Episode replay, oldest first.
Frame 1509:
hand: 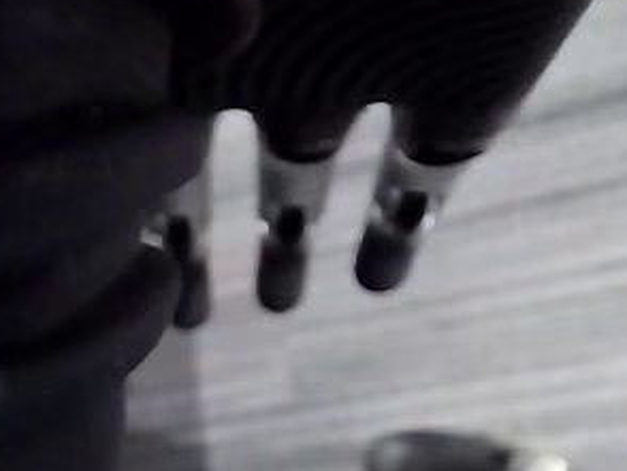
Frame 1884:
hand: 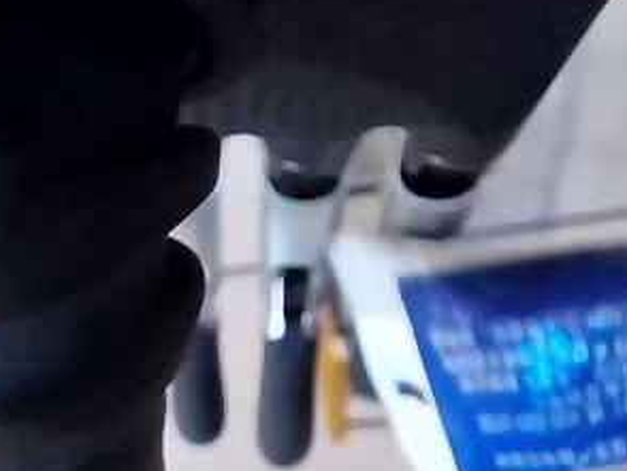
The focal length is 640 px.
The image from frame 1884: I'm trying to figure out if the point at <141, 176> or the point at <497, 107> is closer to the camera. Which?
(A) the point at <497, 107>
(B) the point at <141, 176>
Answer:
(B) the point at <141, 176>
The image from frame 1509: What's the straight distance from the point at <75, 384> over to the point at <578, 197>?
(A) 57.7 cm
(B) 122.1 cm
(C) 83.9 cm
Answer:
(A) 57.7 cm
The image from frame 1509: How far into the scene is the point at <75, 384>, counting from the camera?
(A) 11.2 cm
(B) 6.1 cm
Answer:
(B) 6.1 cm
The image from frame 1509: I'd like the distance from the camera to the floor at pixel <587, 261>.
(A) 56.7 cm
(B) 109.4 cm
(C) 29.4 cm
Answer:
(A) 56.7 cm
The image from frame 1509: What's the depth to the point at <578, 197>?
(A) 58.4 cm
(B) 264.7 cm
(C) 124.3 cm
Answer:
(A) 58.4 cm
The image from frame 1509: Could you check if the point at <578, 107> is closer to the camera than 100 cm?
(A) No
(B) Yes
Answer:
(B) Yes
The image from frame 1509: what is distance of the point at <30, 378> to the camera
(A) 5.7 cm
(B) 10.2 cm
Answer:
(A) 5.7 cm
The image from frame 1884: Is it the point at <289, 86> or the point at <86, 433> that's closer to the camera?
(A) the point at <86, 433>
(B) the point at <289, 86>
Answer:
(A) the point at <86, 433>
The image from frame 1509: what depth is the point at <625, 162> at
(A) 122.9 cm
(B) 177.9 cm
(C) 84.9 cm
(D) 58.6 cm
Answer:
(D) 58.6 cm
